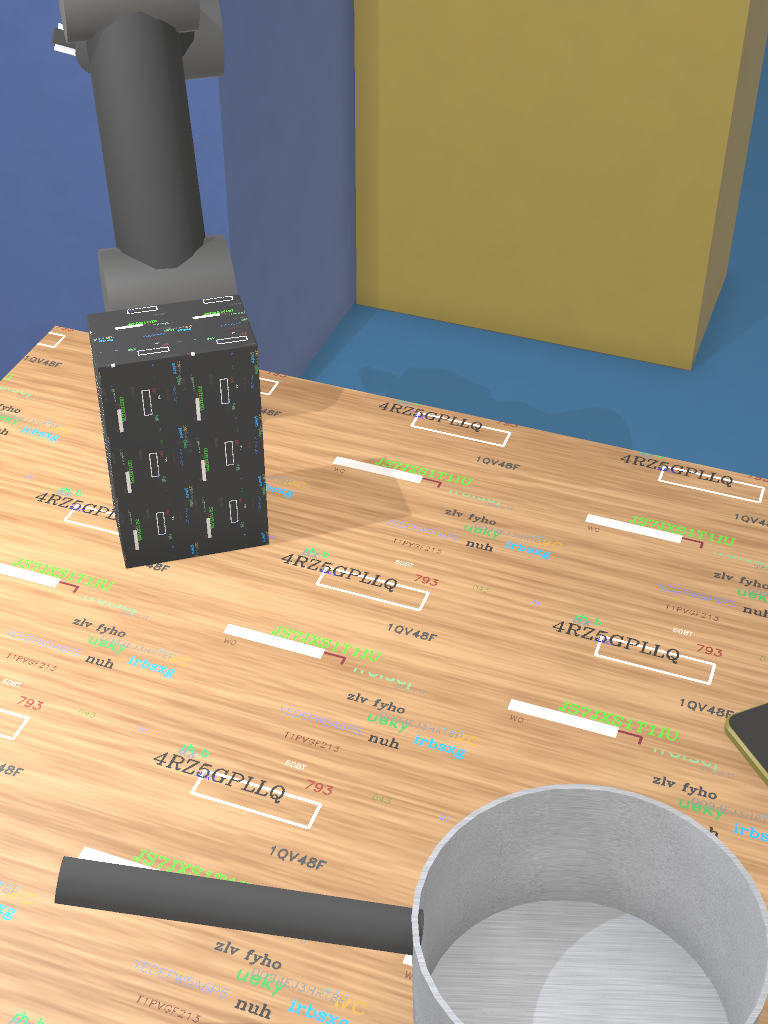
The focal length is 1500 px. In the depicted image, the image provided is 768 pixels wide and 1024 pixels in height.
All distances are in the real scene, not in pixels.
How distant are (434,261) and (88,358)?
3.980 feet

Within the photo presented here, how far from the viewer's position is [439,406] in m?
2.270

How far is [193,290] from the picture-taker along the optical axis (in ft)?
3.564

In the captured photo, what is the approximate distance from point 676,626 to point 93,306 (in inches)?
51.33

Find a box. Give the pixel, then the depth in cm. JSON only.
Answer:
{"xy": [181, 428], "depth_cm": 98.3}

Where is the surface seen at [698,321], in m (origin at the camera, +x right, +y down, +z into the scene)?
(0.477, -0.289, 2.284)

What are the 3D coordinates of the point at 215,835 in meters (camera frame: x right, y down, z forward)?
(-0.097, 0.187, 0.868)

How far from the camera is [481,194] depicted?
2283 millimetres

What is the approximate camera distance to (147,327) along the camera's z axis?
97.2cm

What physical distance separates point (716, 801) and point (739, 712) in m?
0.069

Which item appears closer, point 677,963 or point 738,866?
point 738,866

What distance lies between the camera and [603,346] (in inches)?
93.31

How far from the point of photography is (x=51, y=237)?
2.053 metres

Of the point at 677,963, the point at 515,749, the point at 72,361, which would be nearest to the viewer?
the point at 677,963

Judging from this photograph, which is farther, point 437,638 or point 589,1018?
point 437,638

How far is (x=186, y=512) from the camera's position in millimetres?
1028

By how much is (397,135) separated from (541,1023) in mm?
1717

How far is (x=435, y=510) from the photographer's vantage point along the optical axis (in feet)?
3.597
